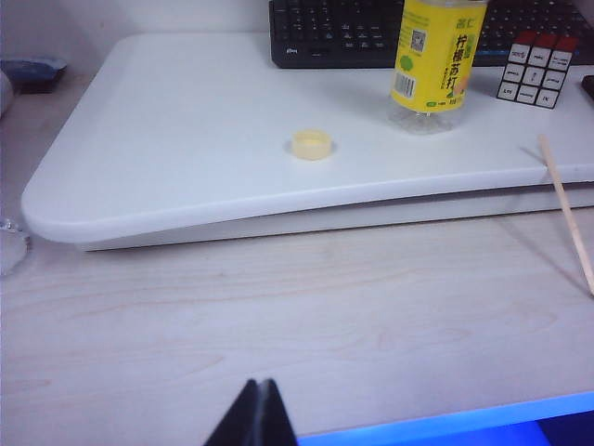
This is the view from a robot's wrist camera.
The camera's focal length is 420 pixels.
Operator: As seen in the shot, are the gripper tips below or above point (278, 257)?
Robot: below
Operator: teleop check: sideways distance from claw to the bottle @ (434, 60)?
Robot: right 0.114 meters
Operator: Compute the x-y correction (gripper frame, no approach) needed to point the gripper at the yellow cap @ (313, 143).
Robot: right 0.019 meters, up 0.081 meters
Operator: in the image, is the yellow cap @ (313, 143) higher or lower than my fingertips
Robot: higher
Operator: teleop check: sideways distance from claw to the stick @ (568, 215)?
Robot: right 0.216 meters
